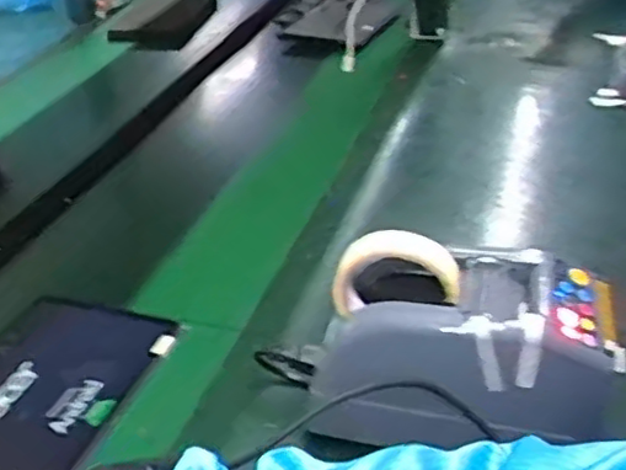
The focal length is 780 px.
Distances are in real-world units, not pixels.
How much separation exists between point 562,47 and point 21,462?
1.064 meters

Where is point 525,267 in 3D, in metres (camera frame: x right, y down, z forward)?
(0.159, 0.024, 0.586)

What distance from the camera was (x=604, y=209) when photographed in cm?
103.7

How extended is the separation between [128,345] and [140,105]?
97.6 centimetres

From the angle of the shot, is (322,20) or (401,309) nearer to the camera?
(401,309)

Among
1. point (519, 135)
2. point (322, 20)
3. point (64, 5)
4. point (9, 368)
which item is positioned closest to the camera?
point (9, 368)

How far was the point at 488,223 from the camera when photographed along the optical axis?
90.0 cm

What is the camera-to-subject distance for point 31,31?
1.705 meters

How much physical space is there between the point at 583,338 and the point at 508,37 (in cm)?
93.8

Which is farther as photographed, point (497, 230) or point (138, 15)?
point (138, 15)

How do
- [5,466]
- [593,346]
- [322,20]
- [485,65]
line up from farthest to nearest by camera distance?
[322,20] > [485,65] > [5,466] > [593,346]

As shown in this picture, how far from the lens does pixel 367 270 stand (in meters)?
0.603

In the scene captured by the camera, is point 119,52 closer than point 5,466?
No

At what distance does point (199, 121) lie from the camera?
63.56 inches

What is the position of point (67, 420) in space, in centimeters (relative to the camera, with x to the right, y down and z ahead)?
(-20.4, 15.4, 63.9)

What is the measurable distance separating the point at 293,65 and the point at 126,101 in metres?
0.399

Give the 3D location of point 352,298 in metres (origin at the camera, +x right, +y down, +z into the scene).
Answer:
(0.030, 0.048, 0.595)

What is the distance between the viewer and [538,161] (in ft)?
3.362

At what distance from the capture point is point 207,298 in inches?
55.01

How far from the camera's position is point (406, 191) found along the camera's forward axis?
994 mm

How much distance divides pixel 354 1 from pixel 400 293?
3.253 feet

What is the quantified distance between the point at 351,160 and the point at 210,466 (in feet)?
2.044

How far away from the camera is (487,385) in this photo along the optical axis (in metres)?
0.544
